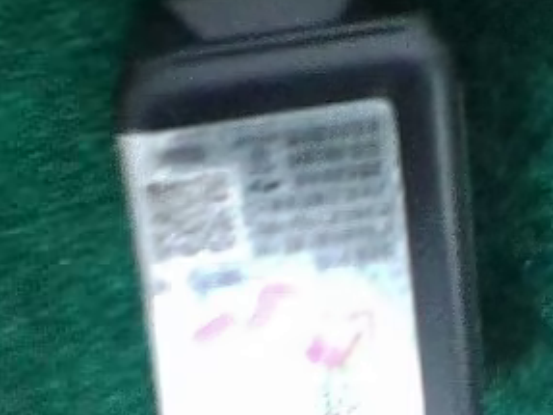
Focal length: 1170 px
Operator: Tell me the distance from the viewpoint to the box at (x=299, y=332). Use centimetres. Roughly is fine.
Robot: It's about 15 centimetres away.
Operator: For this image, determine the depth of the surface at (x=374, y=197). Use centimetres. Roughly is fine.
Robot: About 14 centimetres from the camera.
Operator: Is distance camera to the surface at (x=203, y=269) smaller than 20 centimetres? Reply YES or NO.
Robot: YES
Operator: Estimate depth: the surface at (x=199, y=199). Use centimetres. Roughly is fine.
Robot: Roughly 14 centimetres.
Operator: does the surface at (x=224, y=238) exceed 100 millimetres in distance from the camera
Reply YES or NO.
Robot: YES
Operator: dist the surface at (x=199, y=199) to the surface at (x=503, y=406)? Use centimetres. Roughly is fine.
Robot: Approximately 9 centimetres.
